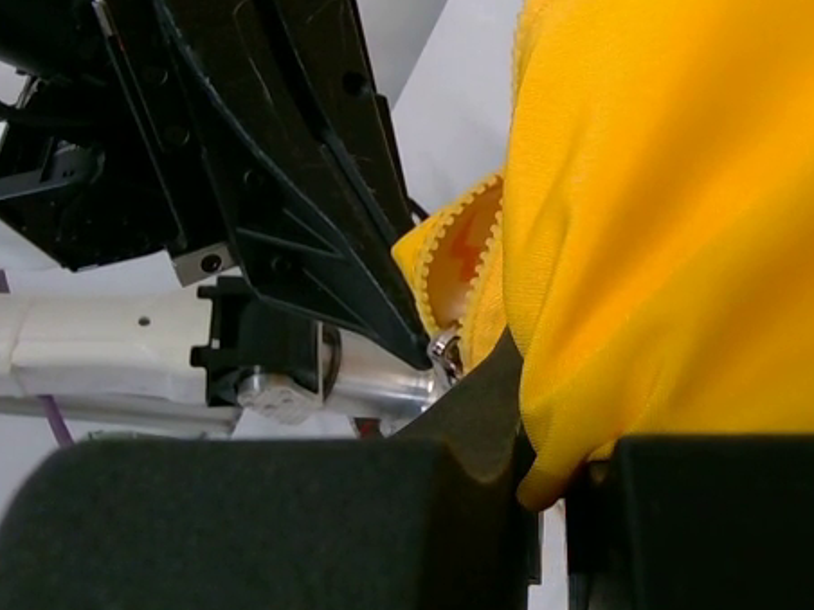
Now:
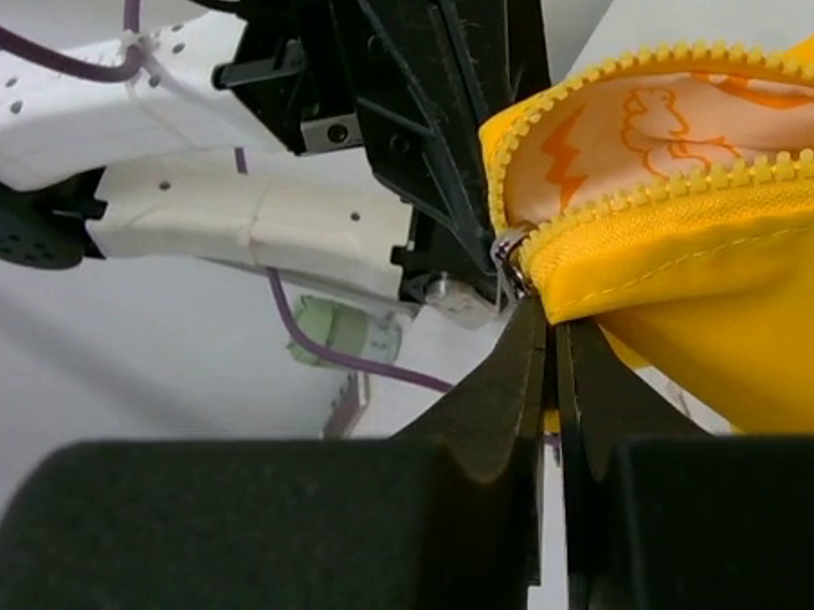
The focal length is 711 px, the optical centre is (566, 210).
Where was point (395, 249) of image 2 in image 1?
[195, 349]
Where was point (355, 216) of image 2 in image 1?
[144, 321]
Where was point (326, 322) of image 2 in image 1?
hidden
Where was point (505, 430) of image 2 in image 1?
on the gripper
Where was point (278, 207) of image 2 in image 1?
[48, 322]
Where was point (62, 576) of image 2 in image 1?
on the gripper
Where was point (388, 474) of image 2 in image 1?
on the gripper
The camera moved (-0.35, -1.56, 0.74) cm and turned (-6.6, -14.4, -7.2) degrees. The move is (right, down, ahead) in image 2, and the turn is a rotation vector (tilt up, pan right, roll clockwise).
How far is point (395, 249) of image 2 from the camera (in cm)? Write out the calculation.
Same point in image 1: (195, 349)
Lens distortion: small
With the camera's turn undone = (195, 349) rotated by (6.6, 14.4, 7.2) degrees = (395, 225)
Disparity in y = 225 − 249 = -24 px
Pixels from centre = 225 − 210 = 15 px
Depth = (focal length × move down − pixels from centre × move ahead) / disparity = (711 × (-1.56) − 15 × 0.74) / (-24) = (-1109.16 − 11.1) / (-24) = -1120.26 / (-24) = 46.7 cm
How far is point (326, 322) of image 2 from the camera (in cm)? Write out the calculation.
Same point in image 1: hidden, so can't triangulate
Depth ≈ 83.3 cm
